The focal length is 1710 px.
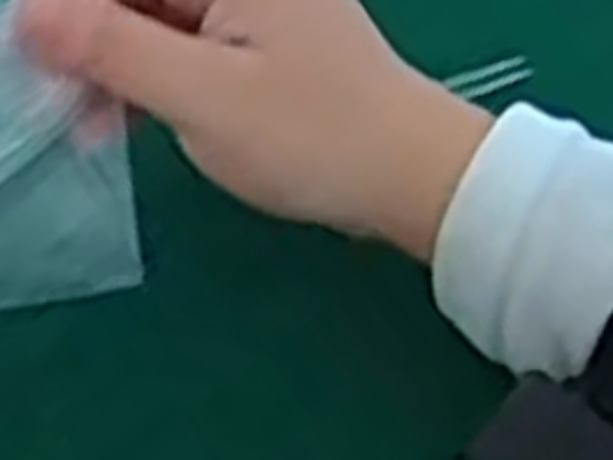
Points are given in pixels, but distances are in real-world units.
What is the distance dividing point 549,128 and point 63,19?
0.401 feet

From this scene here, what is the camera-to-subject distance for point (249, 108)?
411 millimetres

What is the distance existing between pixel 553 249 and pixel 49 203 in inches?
4.97

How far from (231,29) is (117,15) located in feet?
0.09

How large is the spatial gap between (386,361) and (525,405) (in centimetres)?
11.7

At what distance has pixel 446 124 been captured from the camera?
418mm

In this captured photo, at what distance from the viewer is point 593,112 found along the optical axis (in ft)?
1.67

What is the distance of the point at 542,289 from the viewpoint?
0.41 meters

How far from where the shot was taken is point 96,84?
419 millimetres

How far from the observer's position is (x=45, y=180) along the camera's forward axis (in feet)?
1.41

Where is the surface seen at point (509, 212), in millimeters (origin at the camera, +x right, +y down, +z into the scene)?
(49, -4, 411)

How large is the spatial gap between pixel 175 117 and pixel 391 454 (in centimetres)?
14.7

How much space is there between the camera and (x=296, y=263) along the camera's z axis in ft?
1.65

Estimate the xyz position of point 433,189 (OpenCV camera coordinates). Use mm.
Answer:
(31, -10, 418)

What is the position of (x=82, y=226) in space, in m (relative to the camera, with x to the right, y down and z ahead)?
(-0.057, -0.001, 0.434)

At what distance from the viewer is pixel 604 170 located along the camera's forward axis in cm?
41.6

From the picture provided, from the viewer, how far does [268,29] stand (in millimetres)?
407
